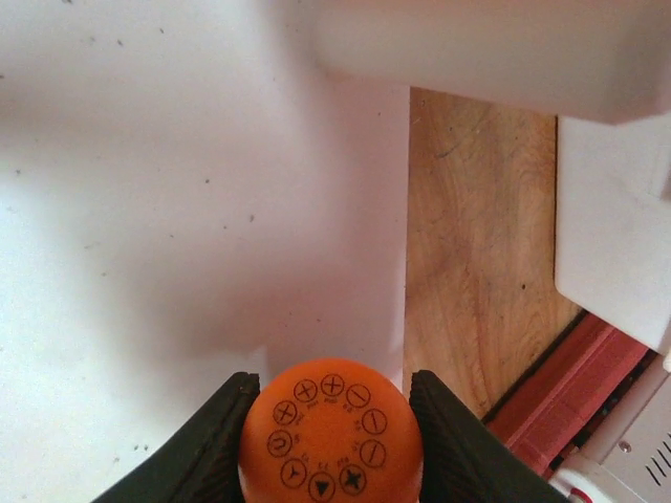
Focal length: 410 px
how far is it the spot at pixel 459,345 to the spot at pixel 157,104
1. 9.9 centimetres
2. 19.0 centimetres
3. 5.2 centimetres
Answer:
2
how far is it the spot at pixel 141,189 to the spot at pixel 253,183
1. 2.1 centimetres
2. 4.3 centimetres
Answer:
1
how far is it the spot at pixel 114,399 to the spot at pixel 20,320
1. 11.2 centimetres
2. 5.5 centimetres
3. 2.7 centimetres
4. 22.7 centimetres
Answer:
3
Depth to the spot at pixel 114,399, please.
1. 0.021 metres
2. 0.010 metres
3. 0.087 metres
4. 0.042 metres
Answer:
3
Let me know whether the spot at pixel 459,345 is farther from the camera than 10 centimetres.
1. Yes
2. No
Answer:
1
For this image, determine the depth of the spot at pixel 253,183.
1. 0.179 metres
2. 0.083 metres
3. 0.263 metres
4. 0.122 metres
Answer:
2
